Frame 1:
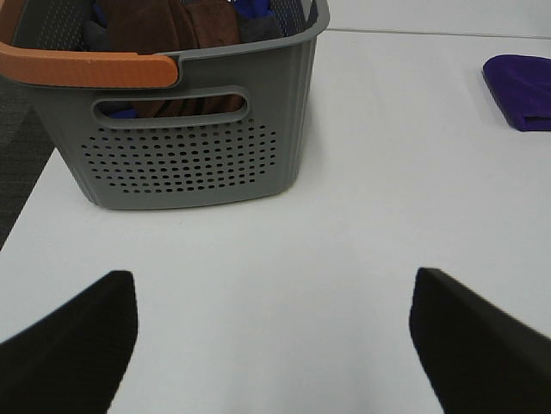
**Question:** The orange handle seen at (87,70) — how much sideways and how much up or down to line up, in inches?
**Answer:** Roughly 4.9in left and 1.7in up.

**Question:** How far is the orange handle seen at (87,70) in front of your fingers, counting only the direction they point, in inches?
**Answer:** I'd say 8.0in.

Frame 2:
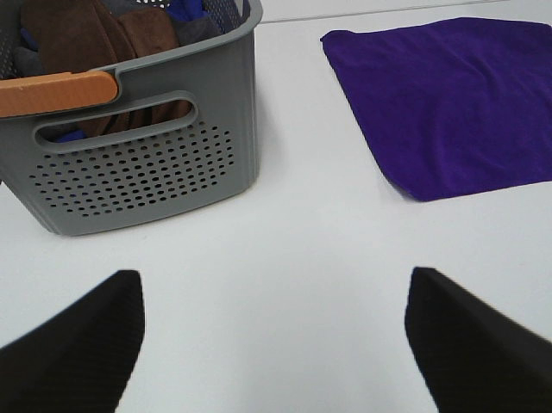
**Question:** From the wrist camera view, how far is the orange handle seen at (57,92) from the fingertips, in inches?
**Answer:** It's 9.3in.

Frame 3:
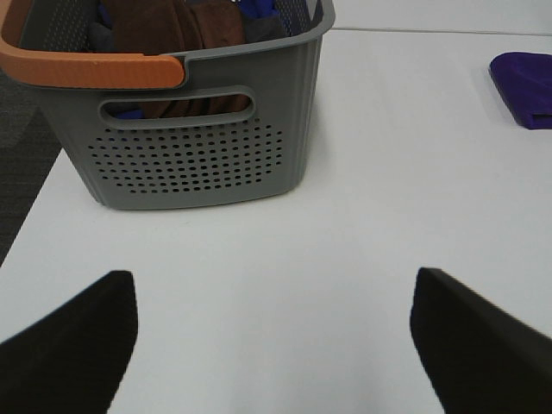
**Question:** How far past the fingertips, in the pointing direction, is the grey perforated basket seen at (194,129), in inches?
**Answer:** That'd be 9.7in.

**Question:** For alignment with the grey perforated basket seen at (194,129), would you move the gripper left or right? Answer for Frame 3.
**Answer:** Left, as far as I can tell.

